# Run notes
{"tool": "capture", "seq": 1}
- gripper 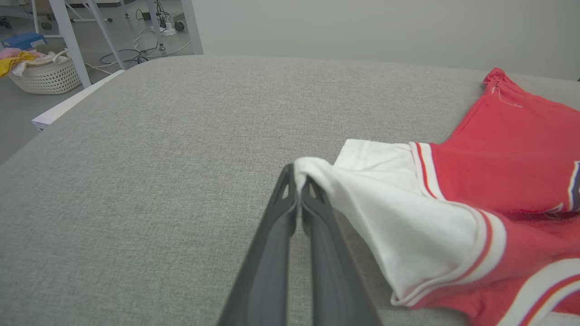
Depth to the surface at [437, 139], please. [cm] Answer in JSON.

{"value_cm": 22.8}

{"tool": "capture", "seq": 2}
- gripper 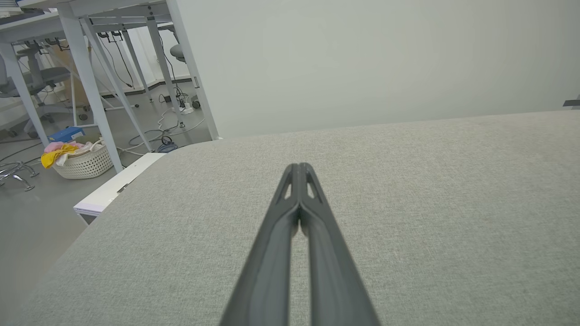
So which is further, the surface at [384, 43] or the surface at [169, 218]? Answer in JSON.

{"value": "surface at [384, 43]"}

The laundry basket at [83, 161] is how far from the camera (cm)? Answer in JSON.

{"value_cm": 109.5}

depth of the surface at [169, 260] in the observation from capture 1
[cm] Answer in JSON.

{"value_cm": 15.0}

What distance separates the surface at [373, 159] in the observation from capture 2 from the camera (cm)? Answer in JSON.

{"value_cm": 35.0}

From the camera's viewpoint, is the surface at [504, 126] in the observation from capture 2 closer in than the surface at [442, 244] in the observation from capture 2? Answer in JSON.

{"value": false}

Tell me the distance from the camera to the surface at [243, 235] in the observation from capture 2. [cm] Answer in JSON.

{"value_cm": 26.2}

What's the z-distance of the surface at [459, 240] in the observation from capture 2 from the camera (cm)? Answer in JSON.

{"value_cm": 22.0}

